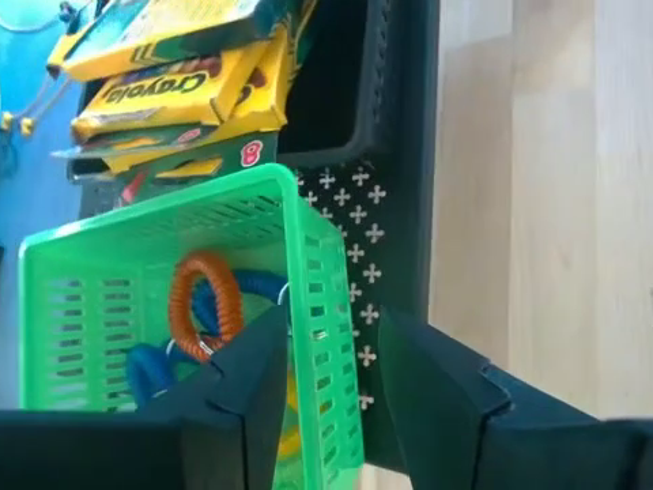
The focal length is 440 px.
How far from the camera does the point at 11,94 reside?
2.481 meters

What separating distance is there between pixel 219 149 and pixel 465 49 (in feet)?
0.855

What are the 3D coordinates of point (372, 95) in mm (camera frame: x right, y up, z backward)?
(13, 44, -131)

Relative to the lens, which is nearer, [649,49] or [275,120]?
[275,120]

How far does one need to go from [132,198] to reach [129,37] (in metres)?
0.059

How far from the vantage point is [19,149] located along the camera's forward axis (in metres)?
2.328

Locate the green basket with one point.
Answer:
(308, 294)

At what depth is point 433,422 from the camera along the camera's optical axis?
0.075 metres

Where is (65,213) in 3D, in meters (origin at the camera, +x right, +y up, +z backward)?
(-1.245, 0.153, -2.001)

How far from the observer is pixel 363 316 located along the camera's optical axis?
175mm

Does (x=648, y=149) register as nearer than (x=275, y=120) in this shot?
No

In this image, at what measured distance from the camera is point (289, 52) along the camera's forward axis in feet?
0.524

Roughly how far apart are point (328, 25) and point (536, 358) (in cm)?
23.0

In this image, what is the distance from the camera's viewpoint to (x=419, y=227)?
0.172 m

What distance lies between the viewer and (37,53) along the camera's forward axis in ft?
7.907

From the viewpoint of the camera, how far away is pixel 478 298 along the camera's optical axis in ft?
0.998

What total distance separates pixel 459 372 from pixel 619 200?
0.259 m

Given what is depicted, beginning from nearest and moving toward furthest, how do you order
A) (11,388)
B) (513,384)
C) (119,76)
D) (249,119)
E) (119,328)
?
(513,384), (249,119), (119,76), (119,328), (11,388)
